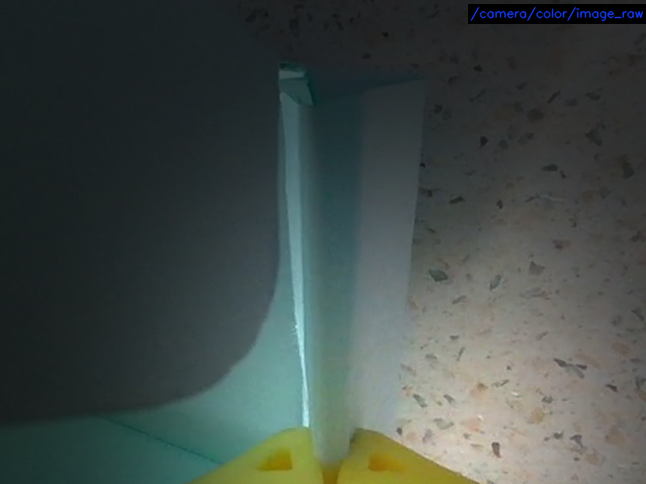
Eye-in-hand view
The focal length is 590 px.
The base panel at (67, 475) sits 162 mm from the camera.
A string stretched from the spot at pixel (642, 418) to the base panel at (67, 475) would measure 146 mm.
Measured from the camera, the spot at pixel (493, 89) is 128 mm away.
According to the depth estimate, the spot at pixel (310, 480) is 75 mm from the camera.
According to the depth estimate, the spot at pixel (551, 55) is 123 mm from the camera.
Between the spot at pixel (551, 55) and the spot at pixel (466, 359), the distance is 69 mm.
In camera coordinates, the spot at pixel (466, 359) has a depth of 136 mm.
